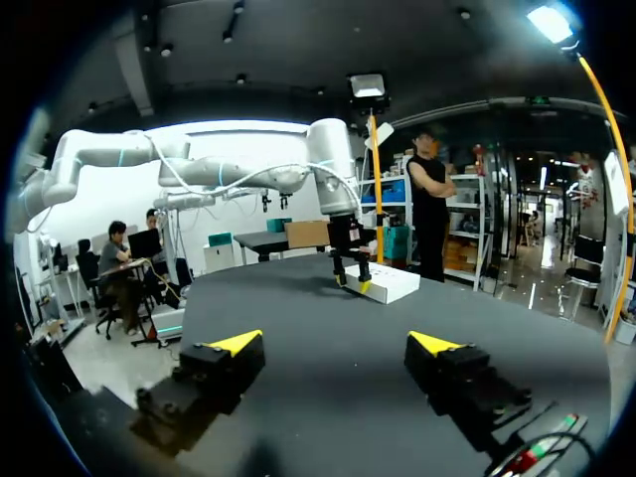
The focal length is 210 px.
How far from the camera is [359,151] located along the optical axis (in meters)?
3.795

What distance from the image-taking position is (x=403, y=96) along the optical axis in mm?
2350

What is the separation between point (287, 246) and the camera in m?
1.574

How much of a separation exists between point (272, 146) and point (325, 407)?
374.6 centimetres

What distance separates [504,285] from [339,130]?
3037mm

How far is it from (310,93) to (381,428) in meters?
4.123

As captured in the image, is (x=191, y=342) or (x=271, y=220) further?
(x=271, y=220)

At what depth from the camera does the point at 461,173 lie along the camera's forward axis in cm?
211.0

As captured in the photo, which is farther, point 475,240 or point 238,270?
point 475,240

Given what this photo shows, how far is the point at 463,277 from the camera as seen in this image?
2254mm

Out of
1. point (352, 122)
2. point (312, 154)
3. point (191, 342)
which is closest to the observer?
point (191, 342)

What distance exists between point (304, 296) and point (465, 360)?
52.2 centimetres

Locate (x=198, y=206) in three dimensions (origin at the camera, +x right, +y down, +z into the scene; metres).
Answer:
(-1.108, -0.398, 1.434)

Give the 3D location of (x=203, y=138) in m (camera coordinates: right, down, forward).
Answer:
(-2.064, -1.851, 2.480)

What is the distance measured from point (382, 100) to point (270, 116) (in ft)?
8.432

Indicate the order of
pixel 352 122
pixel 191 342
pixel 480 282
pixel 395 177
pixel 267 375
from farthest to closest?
pixel 352 122, pixel 395 177, pixel 480 282, pixel 191 342, pixel 267 375

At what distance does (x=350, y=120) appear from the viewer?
3.461 meters

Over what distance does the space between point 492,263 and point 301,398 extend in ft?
9.753

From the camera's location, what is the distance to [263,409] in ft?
0.651

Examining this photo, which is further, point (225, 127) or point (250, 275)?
point (225, 127)

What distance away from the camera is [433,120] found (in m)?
2.616

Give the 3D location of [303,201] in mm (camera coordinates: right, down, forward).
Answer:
(-509, -943, 3602)

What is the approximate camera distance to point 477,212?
2.211 m
